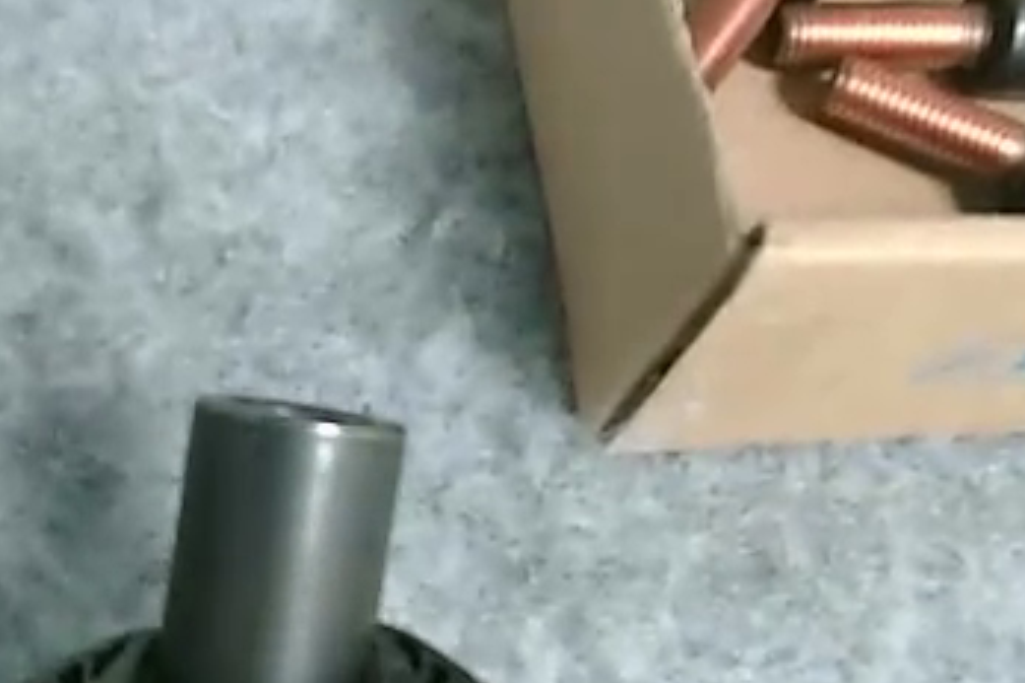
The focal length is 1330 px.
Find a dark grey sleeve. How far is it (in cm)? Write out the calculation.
Position in the image: (282, 575)
Edge pixels: (163, 608), (372, 632)
Apparent size = √((372 − 163)² + (632 − 608)²) = 210 px
Real size ≈ 1.9 cm
Depth = focal length × real size ÷ apparent size = 1330 × 1.9 ÷ 210 = 12.0 cm
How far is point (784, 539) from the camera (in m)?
0.17
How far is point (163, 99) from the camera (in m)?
0.18
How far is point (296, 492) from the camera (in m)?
0.11
